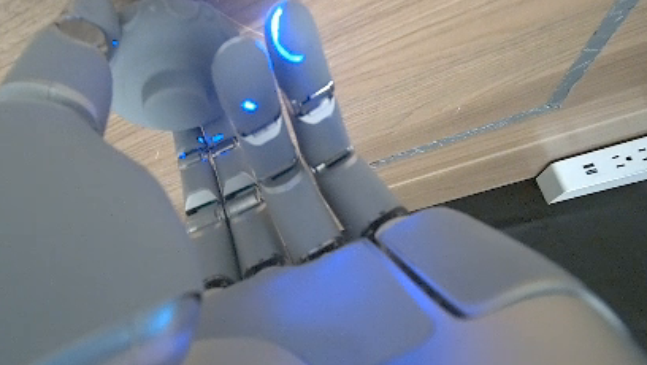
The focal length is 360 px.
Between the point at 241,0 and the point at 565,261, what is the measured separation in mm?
612

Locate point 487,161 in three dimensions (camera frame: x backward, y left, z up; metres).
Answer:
(-0.518, -0.209, 0.025)

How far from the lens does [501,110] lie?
39.2 cm

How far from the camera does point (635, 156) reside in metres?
0.573

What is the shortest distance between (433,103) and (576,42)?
0.105 meters

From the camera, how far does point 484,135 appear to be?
0.441 m

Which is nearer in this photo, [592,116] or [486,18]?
[486,18]

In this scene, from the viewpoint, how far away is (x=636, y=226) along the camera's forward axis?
60.5 centimetres

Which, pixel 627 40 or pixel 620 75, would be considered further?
pixel 620 75

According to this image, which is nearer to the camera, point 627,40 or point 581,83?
point 627,40

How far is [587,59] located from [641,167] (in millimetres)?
309

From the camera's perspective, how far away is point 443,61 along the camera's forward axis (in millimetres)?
291

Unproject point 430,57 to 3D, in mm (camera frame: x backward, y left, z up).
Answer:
(-282, -75, 84)

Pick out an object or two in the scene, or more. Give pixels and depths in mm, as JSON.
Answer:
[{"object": "power strip", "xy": [609, 164], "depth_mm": 576}, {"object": "grey-blue disk", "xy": [164, 59], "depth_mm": 120}]

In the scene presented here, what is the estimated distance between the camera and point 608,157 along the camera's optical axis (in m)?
0.577

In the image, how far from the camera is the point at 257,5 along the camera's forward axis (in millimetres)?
193

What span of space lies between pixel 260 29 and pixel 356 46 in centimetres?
7.0

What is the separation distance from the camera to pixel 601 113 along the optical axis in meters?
0.467
